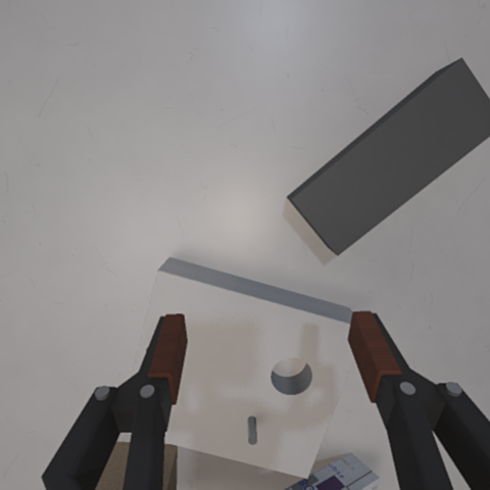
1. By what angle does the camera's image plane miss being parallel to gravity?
around 79°
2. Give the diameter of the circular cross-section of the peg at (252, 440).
around 0.7 cm
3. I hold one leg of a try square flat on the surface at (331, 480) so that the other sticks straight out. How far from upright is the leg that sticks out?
around 90°
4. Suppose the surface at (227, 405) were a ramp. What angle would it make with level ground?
around 0°
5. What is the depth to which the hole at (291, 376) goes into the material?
around 2.3 cm
